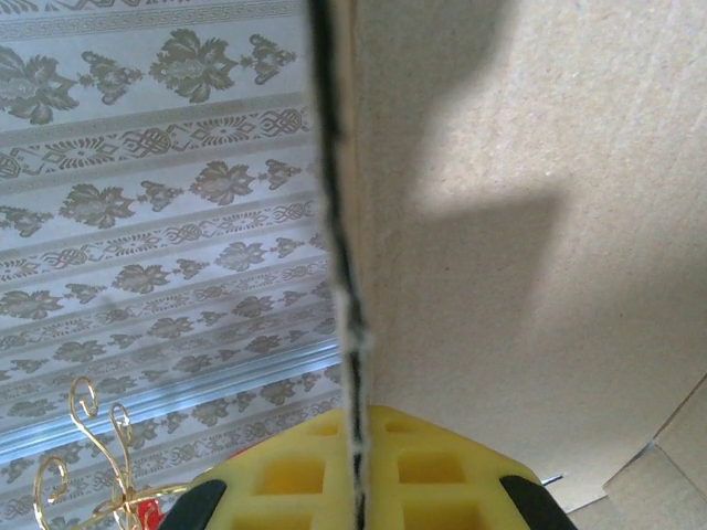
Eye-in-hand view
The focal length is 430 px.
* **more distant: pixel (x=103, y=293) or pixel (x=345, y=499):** Pixel (x=103, y=293).
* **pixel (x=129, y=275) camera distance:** 22 inches.
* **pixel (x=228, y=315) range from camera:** 28 inches.
